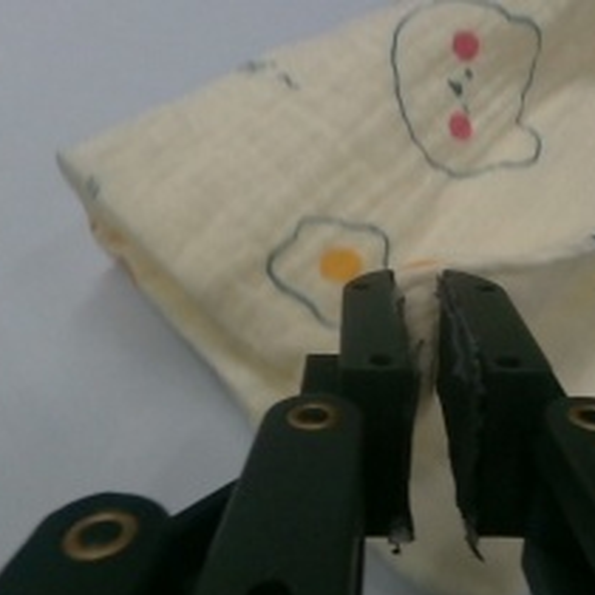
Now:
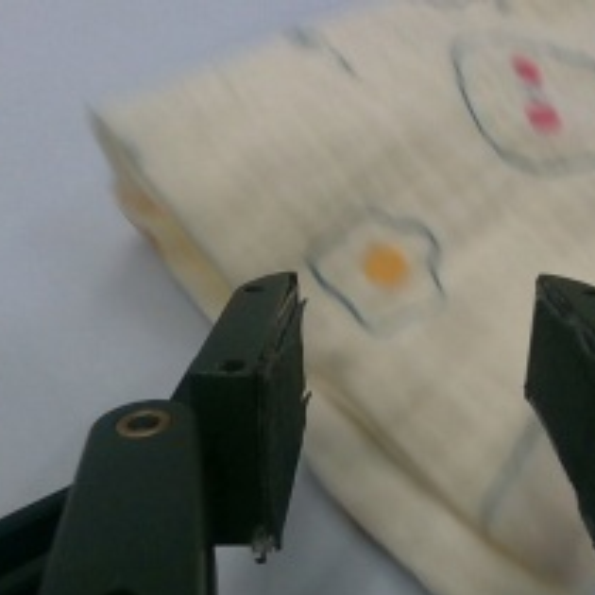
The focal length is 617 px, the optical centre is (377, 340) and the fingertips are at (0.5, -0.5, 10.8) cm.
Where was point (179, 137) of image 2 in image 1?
[140, 166]
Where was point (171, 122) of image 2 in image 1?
[132, 153]
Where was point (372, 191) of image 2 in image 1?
[321, 198]
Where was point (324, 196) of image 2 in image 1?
[276, 209]
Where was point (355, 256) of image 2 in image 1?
[310, 258]
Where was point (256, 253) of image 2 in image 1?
[215, 267]
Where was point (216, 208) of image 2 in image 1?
[175, 230]
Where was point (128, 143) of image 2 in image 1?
[91, 173]
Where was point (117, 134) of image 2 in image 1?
[80, 166]
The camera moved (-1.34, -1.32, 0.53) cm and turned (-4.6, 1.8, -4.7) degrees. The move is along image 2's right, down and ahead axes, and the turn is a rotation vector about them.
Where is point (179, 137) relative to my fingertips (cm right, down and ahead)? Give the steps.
Match in image 1: (140, 166)
Lens distortion: small
Corrected for the turn = (140, 166) rotated by (4.6, -1.8, 4.7) degrees = (128, 88)
Parallax in x = 128 − 179 = -51 px
Pixels from centre = 128 − 377 = -249 px
Depth = (focal length × move right − pixels from centre × move ahead) / parallax = (617 × (-1.34) − (-249) × 0.53) / (-51) = (-826.78 − (-131.97)) / (-51) = -694.81 / (-51) = 13.6 cm
Right of the camera = (x − centre x) × depth / focal length = (179 − 377) × 13.6 / 617 = -4.4 cm
Down from the camera = (y − centre y) × depth / focal length = (137 − 340) × 13.6 / 617 = -4.5 cm
From the fingertips = (right, down, depth) − fingertips = (-4.4, -4.5, 13.6) − (0.5, -0.5, 10.8) = (-4.9, -4.0, 2.8) cm
Is that point where the fingertips would close? no
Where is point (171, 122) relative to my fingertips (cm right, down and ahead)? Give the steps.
Match in image 1: (132, 153)
Lens distortion: small
Corrected for the turn = (132, 153) rotated by (4.6, -1.8, 4.7) degrees = (121, 73)
Parallax in x = 121 − 171 = -50 px
Pixels from centre = 121 − 377 = -256 px
Depth = (focal length × move right − pixels from centre × move ahead) / parallax = (617 × (-1.34) − (-256) × 0.53) / (-50) = (-826.78 − (-135.68)) / (-50) = -691.1 / (-50) = 13.8 cm
Right of the camera = (x − centre x) × depth / focal length = (171 − 377) × 13.8 / 617 = -4.6 cm
Down from the camera = (y − centre y) × depth / focal length = (122 − 340) × 13.8 / 617 = -4.9 cm
From the fingertips = (right, down, depth) − fingertips = (-4.6, -4.9, 13.8) − (0.5, -0.5, 10.8) = (-5.1, -4.4, 3.0) cm
Is that point where the fingertips would close? no
